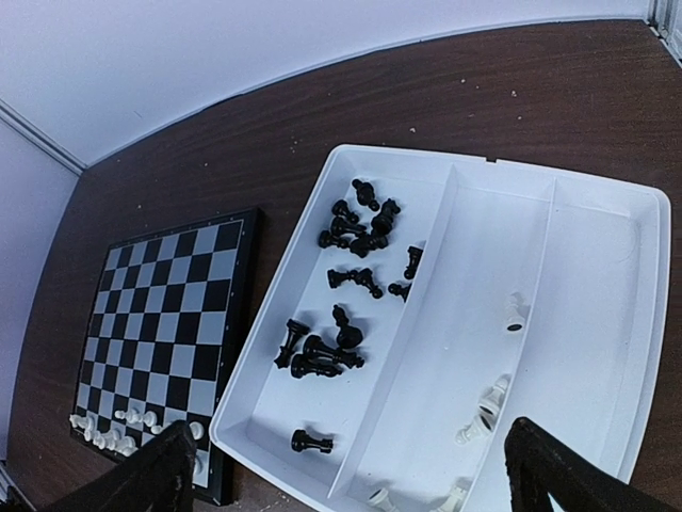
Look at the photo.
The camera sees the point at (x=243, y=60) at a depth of 47.1 cm.
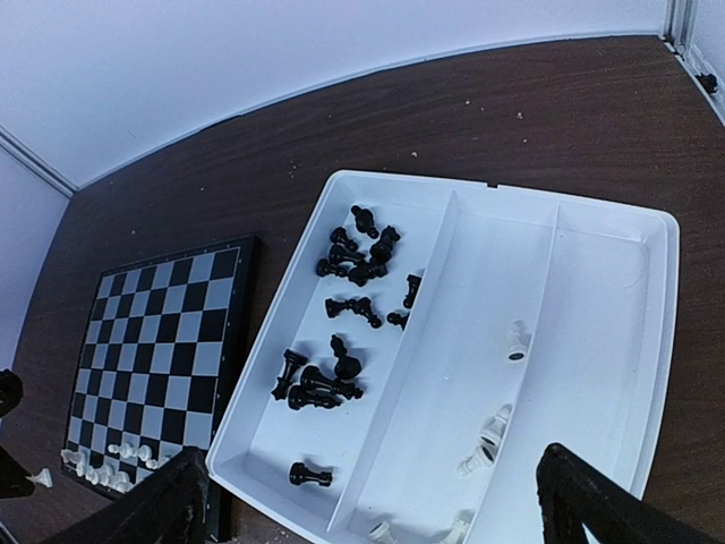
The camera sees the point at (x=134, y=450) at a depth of 29.6 cm.
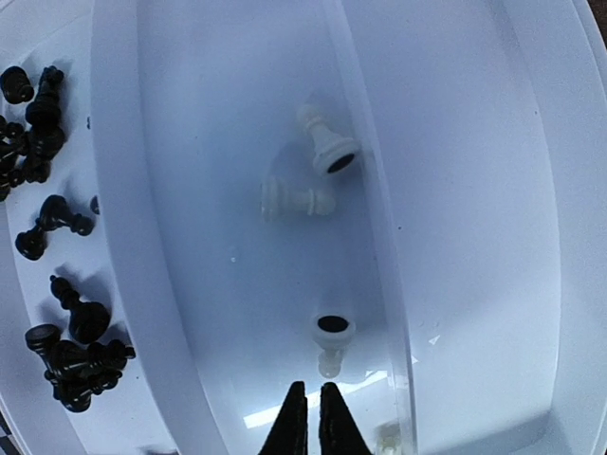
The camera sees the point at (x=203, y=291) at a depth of 11.5 cm.
